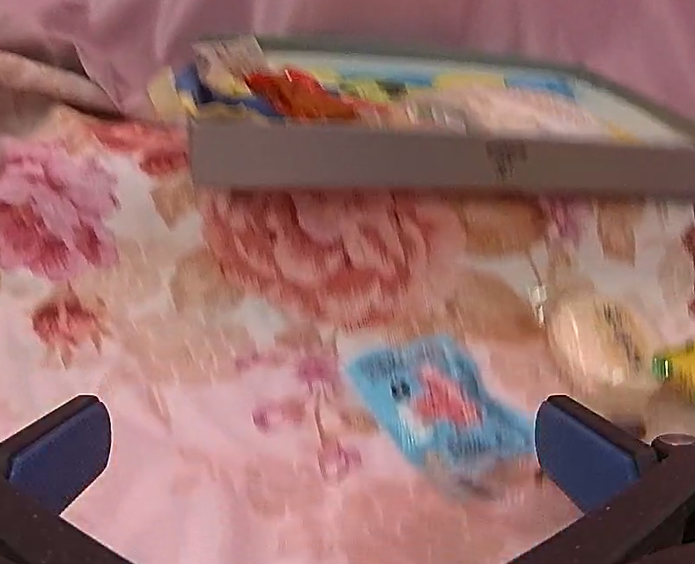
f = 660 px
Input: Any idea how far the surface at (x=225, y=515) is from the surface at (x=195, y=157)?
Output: approx. 17.1 cm
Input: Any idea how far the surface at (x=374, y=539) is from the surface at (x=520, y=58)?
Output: approx. 47.1 cm
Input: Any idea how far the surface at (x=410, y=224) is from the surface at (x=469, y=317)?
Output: approx. 6.1 cm
